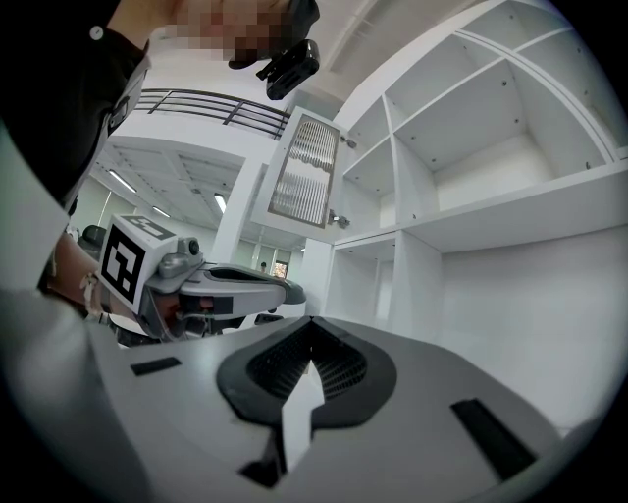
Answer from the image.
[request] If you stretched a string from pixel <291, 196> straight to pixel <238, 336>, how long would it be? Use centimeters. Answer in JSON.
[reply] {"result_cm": 49.4}
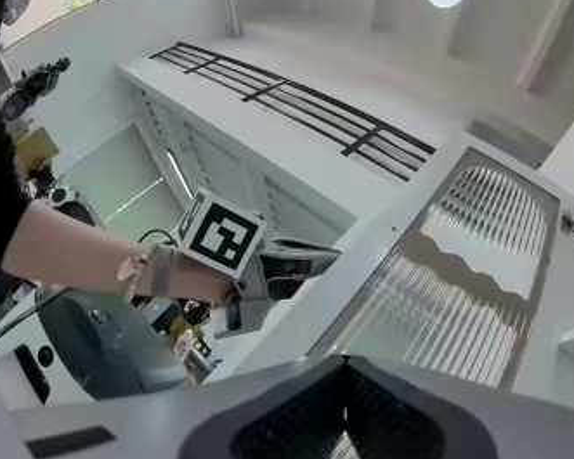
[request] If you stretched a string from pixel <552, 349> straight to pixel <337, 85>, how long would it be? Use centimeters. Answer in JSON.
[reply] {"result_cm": 367.2}
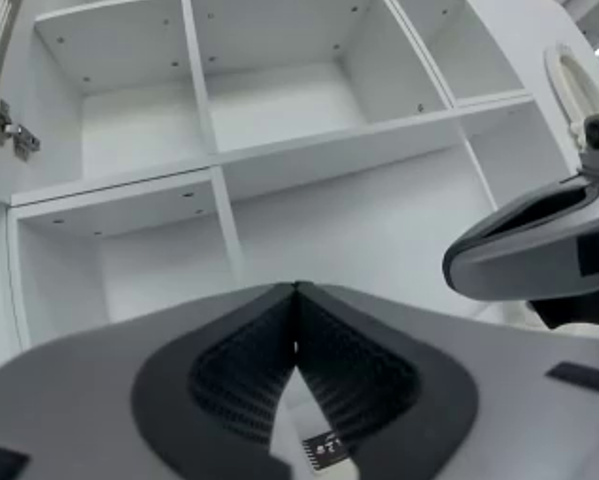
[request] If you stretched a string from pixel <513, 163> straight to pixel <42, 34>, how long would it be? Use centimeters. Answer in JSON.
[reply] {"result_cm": 106.7}
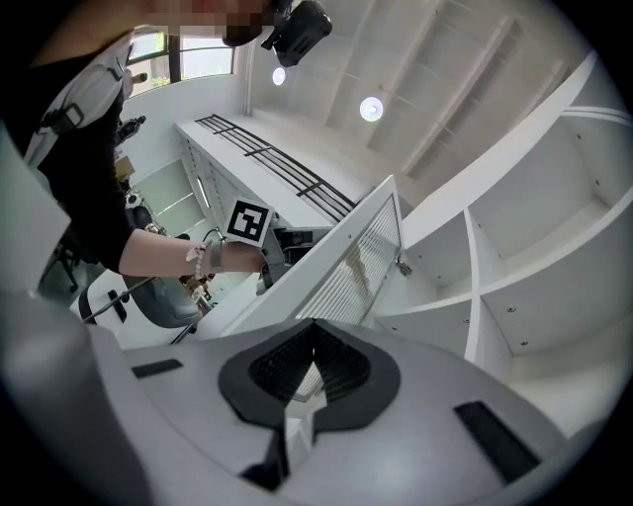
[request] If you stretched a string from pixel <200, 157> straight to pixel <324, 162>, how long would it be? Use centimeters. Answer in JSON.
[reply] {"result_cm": 307.4}
